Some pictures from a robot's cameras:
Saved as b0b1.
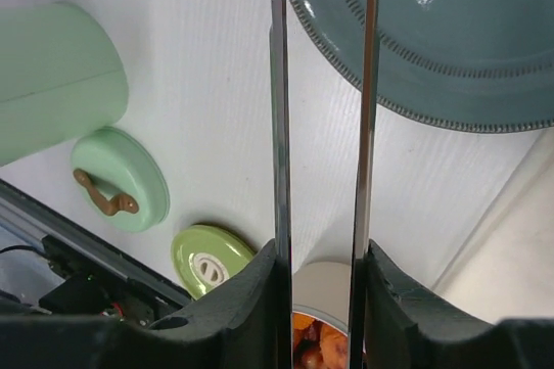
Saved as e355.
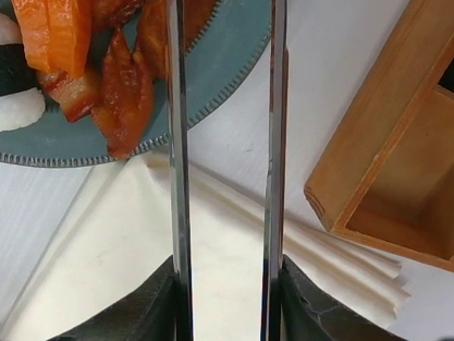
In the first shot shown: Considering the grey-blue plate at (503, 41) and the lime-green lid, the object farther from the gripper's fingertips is the lime-green lid.
